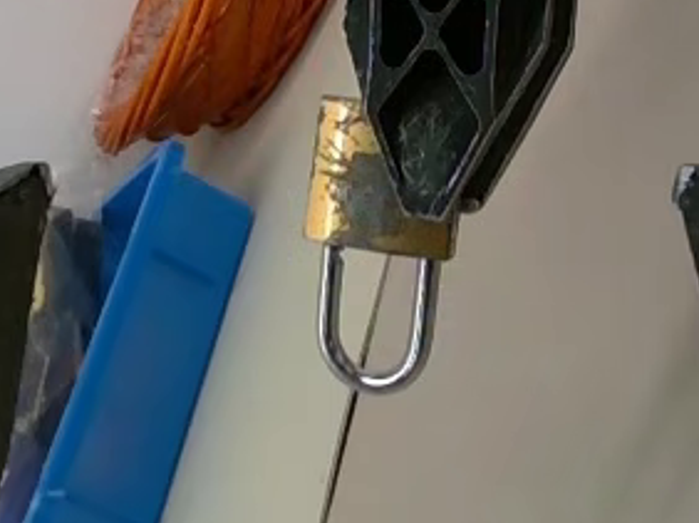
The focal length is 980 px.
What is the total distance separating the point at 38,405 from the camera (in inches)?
19.37

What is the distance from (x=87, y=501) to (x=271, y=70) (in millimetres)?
244

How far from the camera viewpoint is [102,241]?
1.883ft

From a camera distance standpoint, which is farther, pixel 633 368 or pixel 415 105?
pixel 633 368

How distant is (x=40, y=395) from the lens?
0.50 meters

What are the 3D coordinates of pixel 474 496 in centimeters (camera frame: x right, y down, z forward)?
(2.9, 5.6, 24.4)

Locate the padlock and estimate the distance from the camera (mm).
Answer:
[365, 202], 135 mm

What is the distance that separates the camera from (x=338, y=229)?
0.450 ft

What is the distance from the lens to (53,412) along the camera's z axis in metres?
0.50

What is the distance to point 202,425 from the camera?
17.56 inches

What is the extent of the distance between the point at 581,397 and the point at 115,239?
15.78 inches

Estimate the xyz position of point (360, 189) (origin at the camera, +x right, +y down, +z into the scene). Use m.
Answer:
(0.001, -0.010, 0.135)

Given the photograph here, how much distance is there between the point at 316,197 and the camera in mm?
138

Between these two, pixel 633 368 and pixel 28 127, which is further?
pixel 28 127

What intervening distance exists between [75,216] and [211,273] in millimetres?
137

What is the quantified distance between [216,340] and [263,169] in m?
0.10

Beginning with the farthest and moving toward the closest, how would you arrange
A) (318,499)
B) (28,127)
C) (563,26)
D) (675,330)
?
(28,127) > (318,499) > (675,330) > (563,26)

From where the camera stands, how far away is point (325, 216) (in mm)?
138
